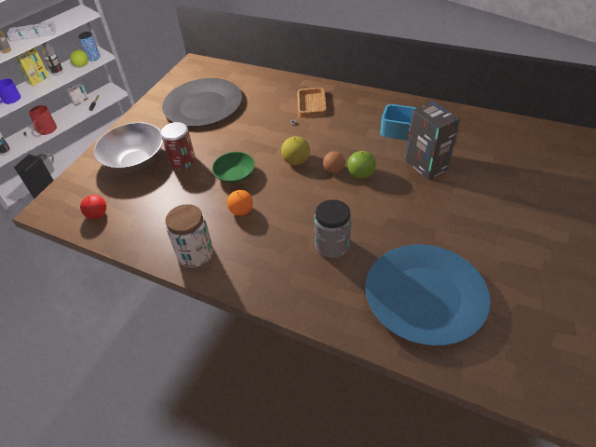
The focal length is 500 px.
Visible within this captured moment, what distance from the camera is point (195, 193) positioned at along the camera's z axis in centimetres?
128.3

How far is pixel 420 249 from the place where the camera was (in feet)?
3.635

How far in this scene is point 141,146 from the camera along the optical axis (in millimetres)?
1410

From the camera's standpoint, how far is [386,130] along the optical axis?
1.374 meters

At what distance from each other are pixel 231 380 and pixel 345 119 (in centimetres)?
95.4

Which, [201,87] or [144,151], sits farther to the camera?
[201,87]

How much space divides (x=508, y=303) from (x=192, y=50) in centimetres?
132.3

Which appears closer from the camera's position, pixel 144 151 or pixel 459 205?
pixel 459 205

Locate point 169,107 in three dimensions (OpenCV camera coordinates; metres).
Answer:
(-0.402, -0.361, 1.519)

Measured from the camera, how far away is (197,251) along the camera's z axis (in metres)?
1.083

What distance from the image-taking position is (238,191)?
3.931 ft

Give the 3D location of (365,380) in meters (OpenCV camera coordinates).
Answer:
(0.225, 0.528, 1.689)

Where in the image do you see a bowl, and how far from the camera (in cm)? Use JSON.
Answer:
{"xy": [233, 167], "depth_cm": 133.6}

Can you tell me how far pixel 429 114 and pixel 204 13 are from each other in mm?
860

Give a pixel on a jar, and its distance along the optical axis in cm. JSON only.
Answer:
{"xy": [332, 228], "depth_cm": 104.8}

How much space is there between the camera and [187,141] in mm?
1296

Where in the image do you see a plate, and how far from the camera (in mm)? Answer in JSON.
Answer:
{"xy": [427, 294], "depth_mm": 1045}

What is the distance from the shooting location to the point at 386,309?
1.018 m

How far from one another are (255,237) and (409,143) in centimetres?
45.8

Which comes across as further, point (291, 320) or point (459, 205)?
point (459, 205)
